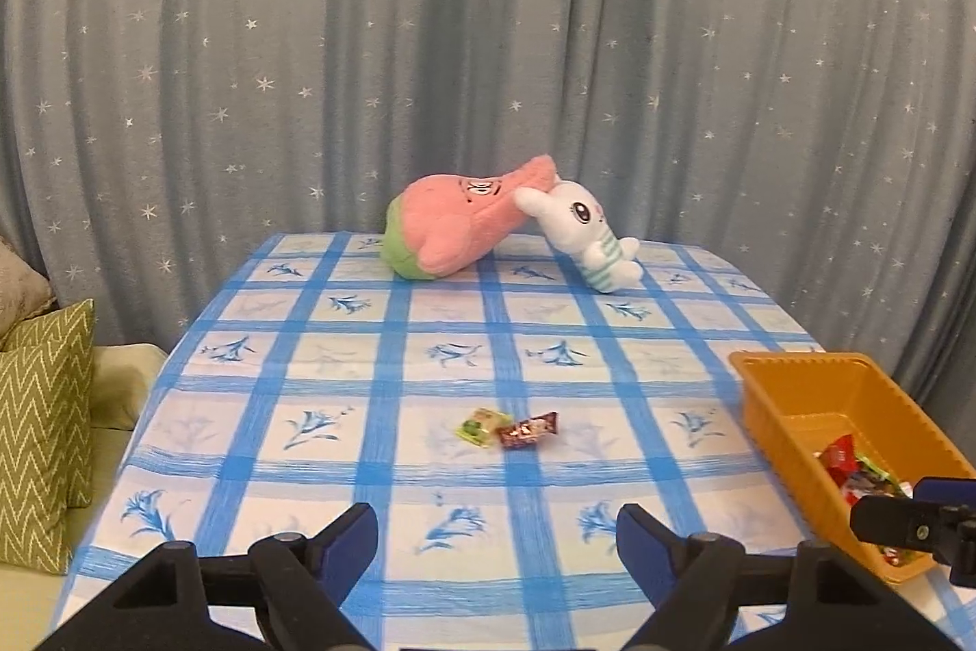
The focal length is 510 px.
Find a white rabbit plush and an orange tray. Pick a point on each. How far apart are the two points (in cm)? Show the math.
White rabbit plush: at (584, 233), depth ≈ 59.0 cm
Orange tray: at (848, 387), depth ≈ 46.6 cm
Offset across the image ≈ 33.5 cm
Depth offset = 59.0 - 46.6 = 12.4 cm
Total distance = √(offset across the image² + depth offset²) = √(33.5² + 12.4²) = 35.7 cm
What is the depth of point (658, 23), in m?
0.61
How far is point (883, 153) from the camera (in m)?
0.81
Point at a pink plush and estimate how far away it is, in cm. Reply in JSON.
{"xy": [458, 226], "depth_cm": 58.0}
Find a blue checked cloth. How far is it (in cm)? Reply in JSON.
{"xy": [376, 366], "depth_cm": 48.4}
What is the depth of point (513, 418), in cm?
43.8
